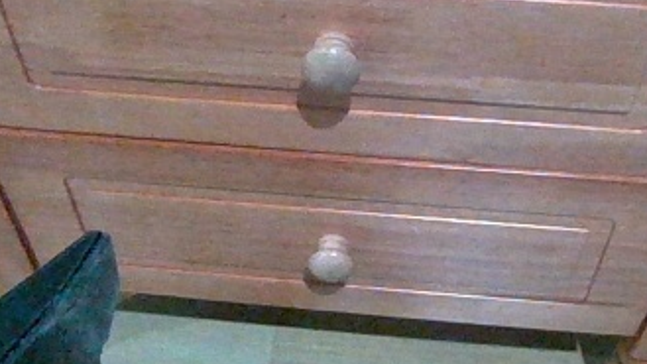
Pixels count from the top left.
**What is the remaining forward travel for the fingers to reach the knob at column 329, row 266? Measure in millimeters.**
268 millimeters

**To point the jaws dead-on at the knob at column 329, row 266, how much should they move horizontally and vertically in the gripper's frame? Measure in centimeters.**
left 2.4 centimeters / down 24.0 centimeters

